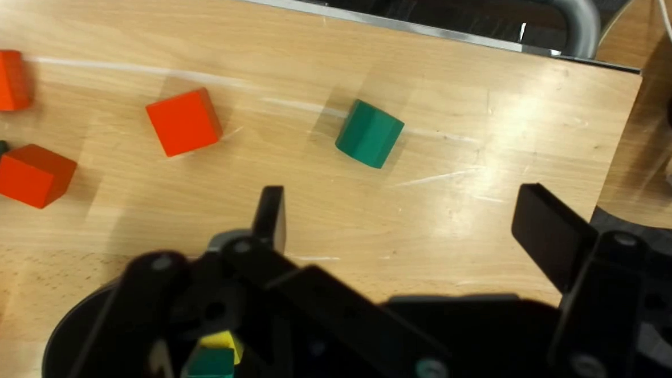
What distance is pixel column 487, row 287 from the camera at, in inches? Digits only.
14.9

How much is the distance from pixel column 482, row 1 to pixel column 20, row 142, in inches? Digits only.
14.4

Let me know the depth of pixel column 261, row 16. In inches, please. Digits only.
11.7

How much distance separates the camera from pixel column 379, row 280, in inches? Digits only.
14.5

